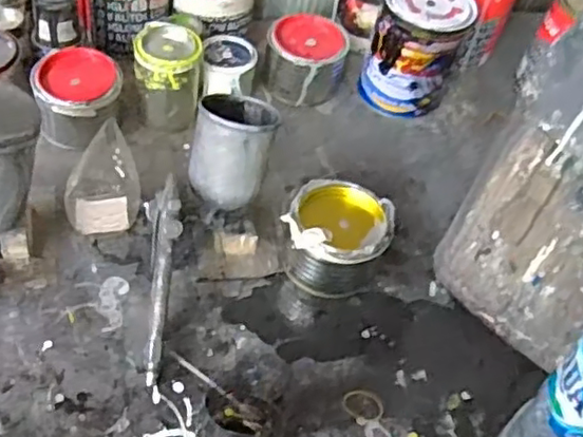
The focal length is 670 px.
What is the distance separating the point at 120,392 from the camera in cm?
58.3

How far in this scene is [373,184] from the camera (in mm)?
805

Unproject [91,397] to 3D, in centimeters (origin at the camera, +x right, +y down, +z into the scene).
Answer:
(-17.9, 16.0, 57.4)

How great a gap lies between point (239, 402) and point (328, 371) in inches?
3.69

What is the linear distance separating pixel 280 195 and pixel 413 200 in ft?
0.517

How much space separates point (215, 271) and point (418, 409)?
9.20 inches

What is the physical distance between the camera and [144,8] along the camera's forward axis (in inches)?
33.15

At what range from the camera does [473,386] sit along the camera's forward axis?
2.177 feet

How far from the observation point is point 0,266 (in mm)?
636

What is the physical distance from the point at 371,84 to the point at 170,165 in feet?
0.919

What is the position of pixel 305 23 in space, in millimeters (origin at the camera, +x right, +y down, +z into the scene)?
(12, -241, 867)

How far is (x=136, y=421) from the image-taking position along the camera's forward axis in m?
0.568

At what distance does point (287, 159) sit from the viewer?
81.7cm

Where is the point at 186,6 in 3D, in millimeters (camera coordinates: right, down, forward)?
(-140, -272, 875)

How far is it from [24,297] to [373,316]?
0.347m

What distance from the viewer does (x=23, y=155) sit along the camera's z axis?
22.25 inches

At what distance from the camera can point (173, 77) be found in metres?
0.738

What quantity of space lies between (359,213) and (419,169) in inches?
7.65
